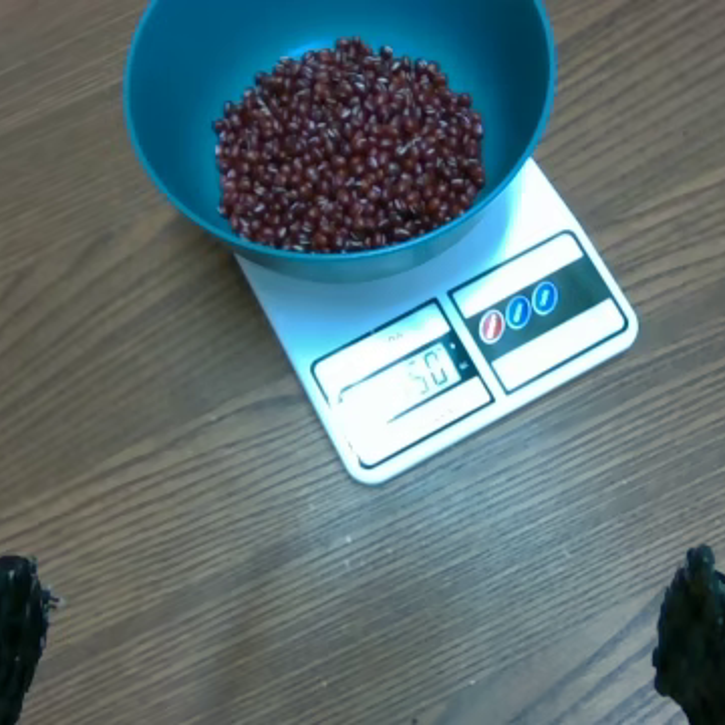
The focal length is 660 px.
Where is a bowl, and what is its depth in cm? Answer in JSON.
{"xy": [206, 41], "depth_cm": 29.2}
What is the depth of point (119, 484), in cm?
31.5
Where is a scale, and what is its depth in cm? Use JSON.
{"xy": [425, 349], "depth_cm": 30.4}
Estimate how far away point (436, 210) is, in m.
0.285
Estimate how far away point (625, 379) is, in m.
0.312
